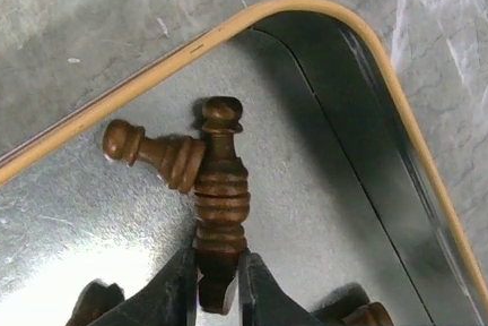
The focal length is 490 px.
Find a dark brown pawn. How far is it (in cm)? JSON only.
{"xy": [220, 181], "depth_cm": 14.1}
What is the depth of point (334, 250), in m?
0.17
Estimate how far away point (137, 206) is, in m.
0.15
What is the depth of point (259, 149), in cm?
15.5
